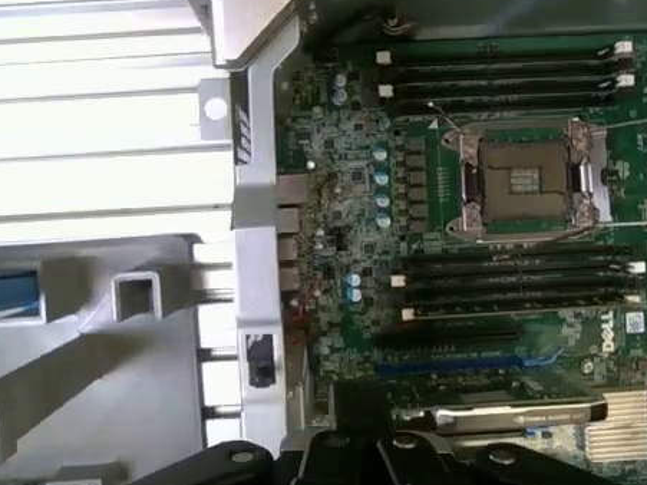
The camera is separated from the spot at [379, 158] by 35.1 centimeters.
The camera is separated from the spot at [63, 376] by 31.3 centimeters.
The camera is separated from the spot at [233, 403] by 38.1 centimeters.
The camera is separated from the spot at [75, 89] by 36.8 centimeters.
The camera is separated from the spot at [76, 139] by 37.0 centimeters.
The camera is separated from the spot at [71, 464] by 37.3 centimeters.
